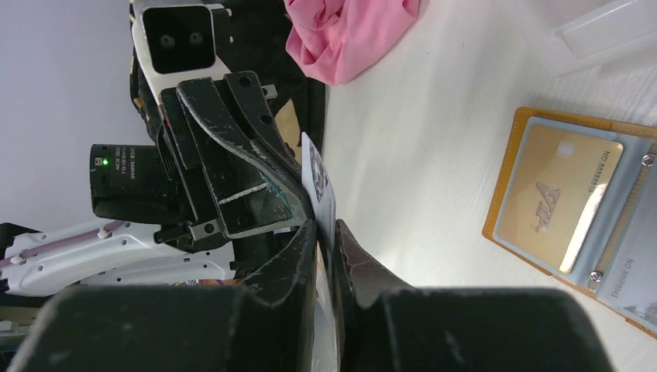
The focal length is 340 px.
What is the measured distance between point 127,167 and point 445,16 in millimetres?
295

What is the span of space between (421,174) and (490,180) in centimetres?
8.0

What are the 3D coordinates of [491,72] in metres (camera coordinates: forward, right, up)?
(0.259, 0.128, 0.089)

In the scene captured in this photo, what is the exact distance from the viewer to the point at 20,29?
0.537 meters

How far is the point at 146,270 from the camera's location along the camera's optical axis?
45.0cm

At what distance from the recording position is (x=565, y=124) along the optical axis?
0.672ft

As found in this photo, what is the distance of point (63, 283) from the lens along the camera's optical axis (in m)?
0.360

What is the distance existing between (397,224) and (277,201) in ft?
0.772

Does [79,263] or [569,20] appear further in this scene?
[79,263]

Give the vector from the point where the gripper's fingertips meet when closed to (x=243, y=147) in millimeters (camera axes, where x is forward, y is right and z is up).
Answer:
(31, -43, 38)

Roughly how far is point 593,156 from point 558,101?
44 millimetres

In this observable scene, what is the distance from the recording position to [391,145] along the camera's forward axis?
0.380 m

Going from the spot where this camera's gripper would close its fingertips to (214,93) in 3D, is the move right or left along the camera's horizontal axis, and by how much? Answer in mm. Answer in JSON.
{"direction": "left", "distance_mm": 67}

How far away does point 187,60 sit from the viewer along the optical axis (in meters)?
0.223

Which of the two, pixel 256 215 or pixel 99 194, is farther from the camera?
pixel 99 194

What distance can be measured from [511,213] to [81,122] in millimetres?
729

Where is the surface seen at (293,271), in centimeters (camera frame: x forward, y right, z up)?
(8.7, -0.9, -2.2)

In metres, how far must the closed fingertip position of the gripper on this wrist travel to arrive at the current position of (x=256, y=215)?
0.061

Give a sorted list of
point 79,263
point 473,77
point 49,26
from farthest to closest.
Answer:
point 49,26 → point 79,263 → point 473,77

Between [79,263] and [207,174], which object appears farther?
[79,263]

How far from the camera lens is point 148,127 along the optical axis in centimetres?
58.9

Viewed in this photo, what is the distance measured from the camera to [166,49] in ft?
0.693

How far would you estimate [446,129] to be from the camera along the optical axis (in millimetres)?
304

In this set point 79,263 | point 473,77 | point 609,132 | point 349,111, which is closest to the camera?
point 609,132

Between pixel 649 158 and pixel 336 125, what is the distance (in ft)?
1.203

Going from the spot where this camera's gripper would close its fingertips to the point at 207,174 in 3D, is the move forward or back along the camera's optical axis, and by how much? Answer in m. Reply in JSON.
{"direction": "forward", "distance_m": 0.056}

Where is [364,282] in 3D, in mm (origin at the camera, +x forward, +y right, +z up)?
(78, 9, -22)
